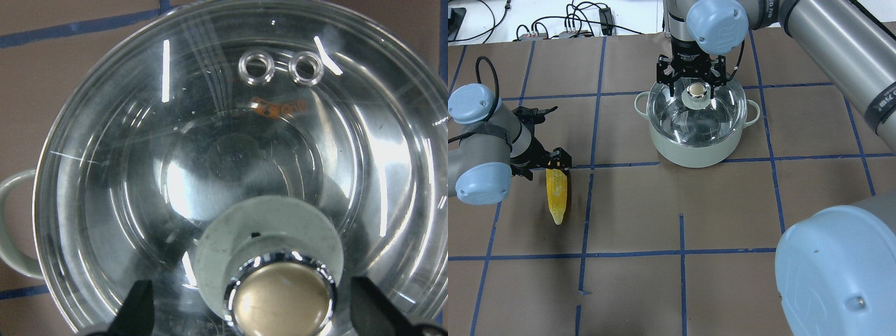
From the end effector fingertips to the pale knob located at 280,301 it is 3.8 centimetres.
